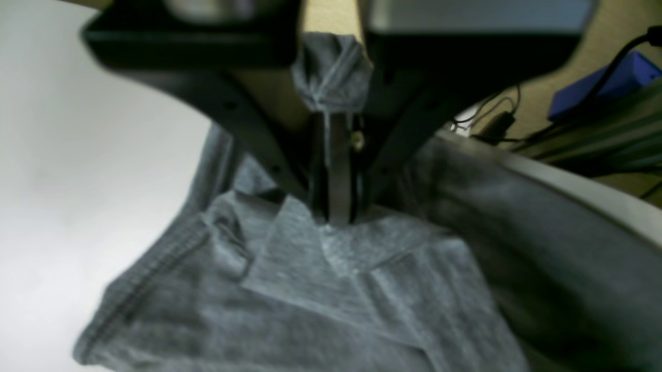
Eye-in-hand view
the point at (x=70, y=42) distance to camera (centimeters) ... 19.9
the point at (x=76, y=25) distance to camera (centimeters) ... 20.1
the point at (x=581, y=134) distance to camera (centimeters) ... 33.7
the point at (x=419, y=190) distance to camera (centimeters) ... 17.0
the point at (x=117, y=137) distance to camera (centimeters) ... 19.0
